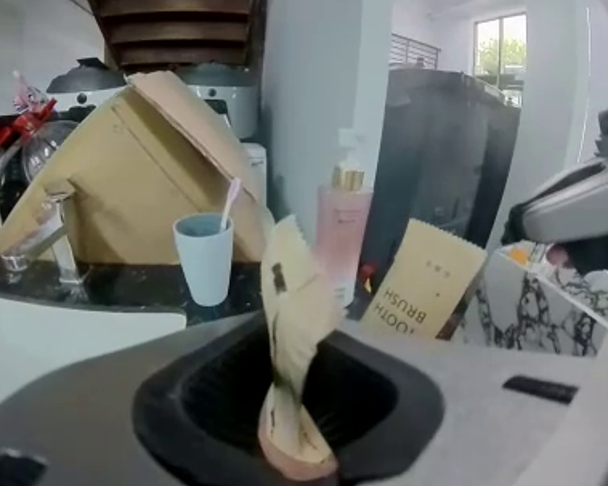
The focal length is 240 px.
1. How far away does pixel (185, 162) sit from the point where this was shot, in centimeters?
31.8 cm
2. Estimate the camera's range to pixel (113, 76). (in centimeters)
87.7 cm
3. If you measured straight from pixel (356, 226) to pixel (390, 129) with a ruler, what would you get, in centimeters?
63.0 cm
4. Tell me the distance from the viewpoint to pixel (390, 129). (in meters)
0.763 m
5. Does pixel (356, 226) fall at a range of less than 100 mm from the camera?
nope
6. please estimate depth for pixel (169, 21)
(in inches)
51.8 in
